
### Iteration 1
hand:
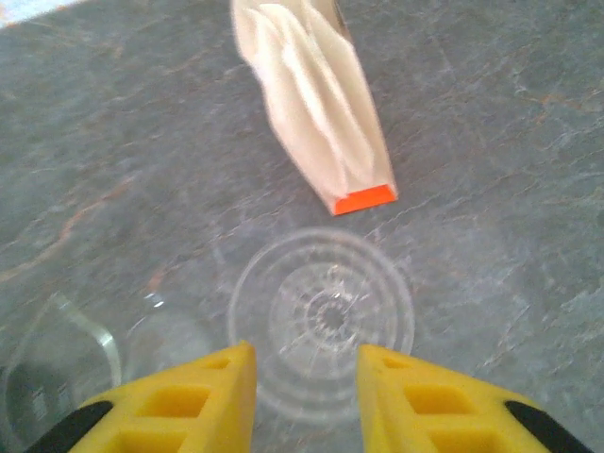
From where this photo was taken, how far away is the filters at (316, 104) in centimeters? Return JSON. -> {"value_cm": 22.8}
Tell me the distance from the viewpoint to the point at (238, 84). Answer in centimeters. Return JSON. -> {"value_cm": 35.8}
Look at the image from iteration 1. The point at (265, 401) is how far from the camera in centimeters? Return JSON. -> {"value_cm": 28.2}

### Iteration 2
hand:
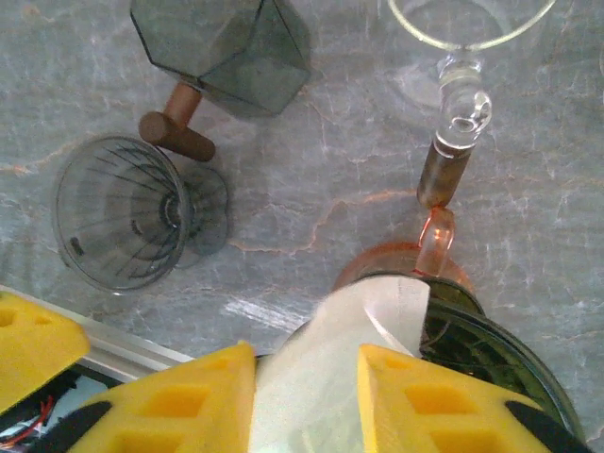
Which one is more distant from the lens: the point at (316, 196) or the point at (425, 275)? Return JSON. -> {"value": "point at (316, 196)"}
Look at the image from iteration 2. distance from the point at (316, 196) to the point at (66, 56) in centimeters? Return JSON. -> {"value_cm": 27.2}
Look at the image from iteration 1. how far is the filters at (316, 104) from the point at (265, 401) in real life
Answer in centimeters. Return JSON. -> {"value_cm": 22.0}

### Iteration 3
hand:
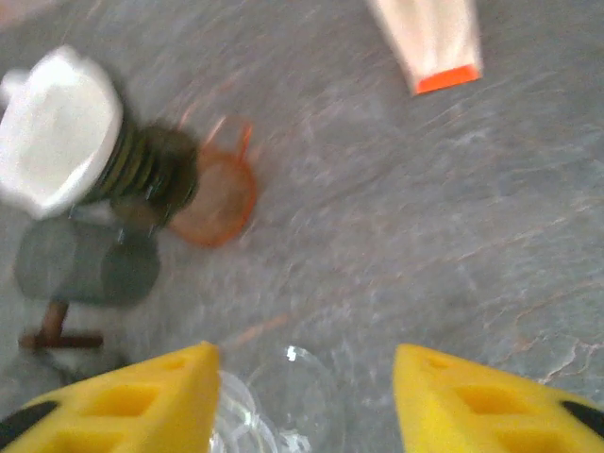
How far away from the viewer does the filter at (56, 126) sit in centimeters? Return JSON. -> {"value_cm": 23.5}

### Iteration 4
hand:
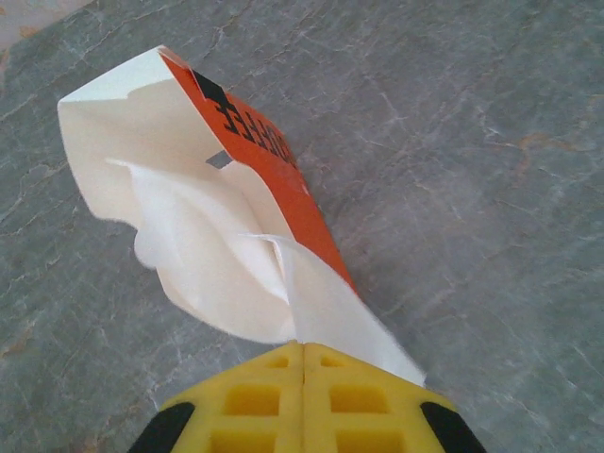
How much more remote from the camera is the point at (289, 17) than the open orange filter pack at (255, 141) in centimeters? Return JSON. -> {"value_cm": 9.2}

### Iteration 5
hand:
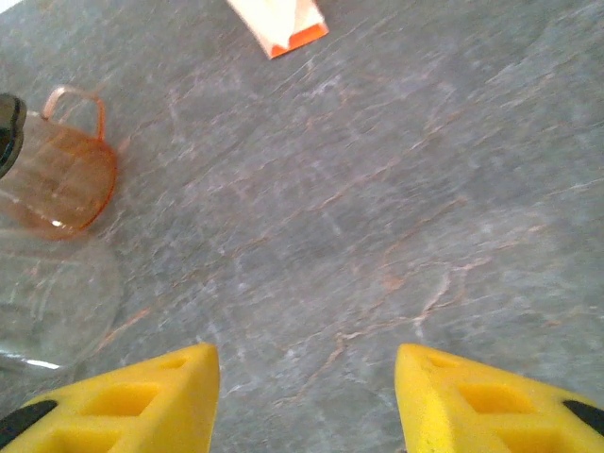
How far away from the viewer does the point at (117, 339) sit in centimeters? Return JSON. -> {"value_cm": 28.5}
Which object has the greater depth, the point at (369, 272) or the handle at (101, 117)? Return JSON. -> {"value": "handle at (101, 117)"}
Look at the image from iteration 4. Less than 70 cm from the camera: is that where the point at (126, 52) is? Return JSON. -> {"value": true}
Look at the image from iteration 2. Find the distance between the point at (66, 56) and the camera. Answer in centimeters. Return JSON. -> {"value_cm": 33.9}

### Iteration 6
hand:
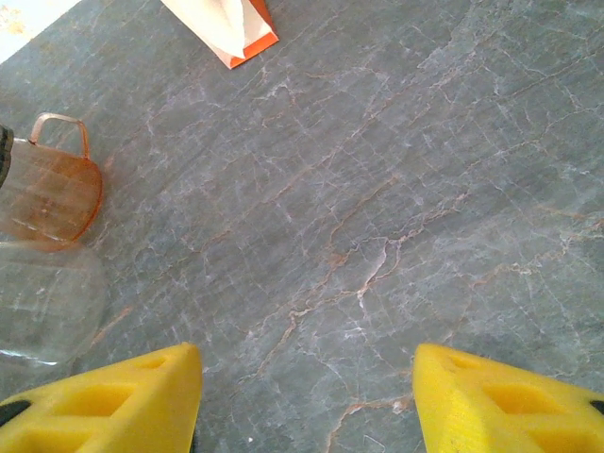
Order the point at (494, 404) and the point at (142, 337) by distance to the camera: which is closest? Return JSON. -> {"value": "point at (494, 404)"}
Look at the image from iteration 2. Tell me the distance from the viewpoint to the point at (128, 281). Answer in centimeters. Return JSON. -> {"value_cm": 24.8}
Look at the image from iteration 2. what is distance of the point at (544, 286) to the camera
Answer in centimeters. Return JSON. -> {"value_cm": 25.5}
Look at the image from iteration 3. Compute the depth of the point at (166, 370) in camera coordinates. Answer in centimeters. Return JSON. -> {"value_cm": 7.6}
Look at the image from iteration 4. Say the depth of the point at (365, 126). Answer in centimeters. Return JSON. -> {"value_cm": 25.2}
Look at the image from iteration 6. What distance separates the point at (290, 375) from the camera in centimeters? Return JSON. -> {"value_cm": 23.3}
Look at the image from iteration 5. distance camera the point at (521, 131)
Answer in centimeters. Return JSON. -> {"value_cm": 23.0}
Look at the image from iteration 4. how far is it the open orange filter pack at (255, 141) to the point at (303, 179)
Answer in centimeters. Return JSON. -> {"value_cm": 7.0}
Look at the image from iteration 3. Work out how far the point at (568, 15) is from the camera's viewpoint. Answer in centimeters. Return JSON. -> {"value_cm": 29.9}
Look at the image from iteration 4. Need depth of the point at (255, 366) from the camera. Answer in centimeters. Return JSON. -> {"value_cm": 7.7}
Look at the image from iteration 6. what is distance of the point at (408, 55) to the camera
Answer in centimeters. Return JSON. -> {"value_cm": 27.1}
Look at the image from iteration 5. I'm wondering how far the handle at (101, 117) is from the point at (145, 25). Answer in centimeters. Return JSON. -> {"value_cm": 12.7}
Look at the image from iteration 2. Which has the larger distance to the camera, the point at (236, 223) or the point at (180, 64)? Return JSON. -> {"value": "point at (236, 223)"}
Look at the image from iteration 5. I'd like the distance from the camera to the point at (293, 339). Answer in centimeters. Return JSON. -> {"value_cm": 23.7}
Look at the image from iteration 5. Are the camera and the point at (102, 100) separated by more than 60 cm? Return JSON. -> {"value": false}
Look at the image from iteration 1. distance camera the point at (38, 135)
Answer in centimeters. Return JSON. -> {"value_cm": 39.3}
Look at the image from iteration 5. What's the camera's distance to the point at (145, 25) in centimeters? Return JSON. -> {"value_cm": 41.0}
